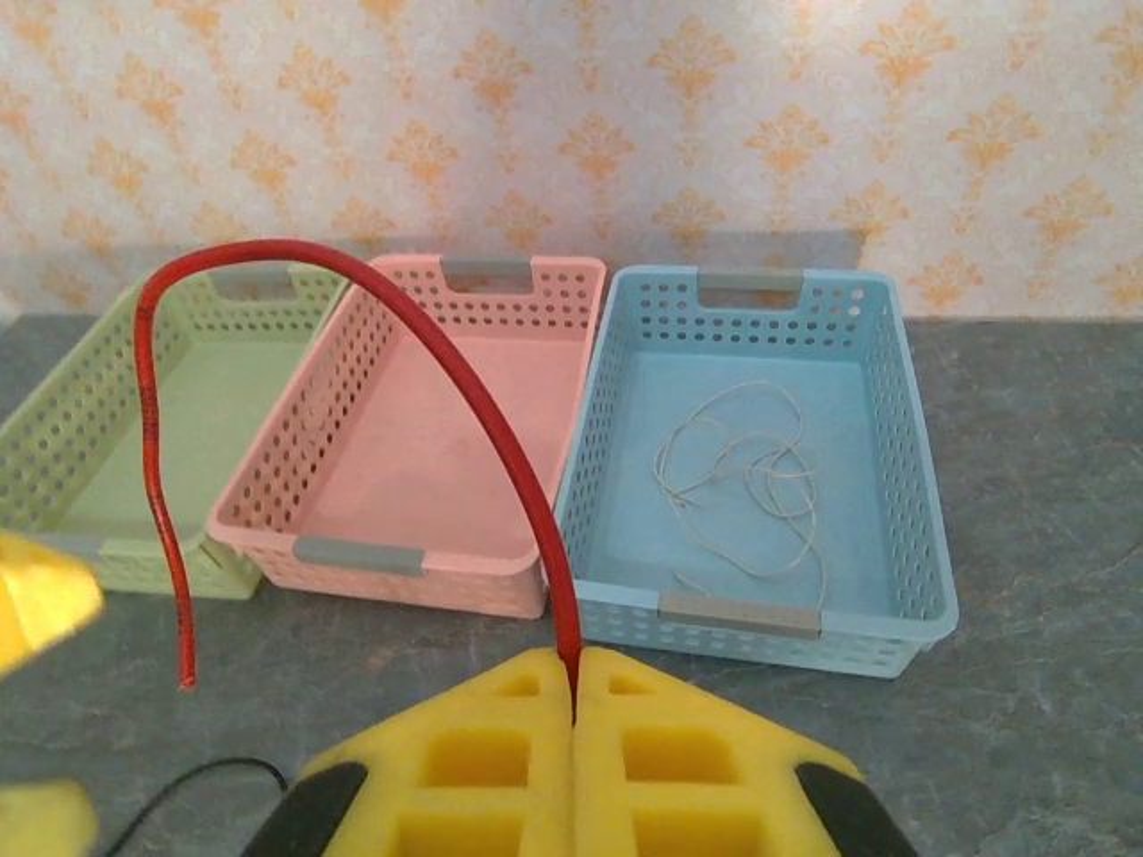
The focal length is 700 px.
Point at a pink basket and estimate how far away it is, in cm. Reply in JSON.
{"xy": [370, 490], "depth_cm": 53.0}
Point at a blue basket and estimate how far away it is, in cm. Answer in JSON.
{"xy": [672, 349], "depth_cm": 59.6}
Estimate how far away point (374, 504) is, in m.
0.52
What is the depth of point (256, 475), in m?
0.46
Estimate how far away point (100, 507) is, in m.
0.55
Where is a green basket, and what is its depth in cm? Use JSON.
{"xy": [227, 352], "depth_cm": 66.5}
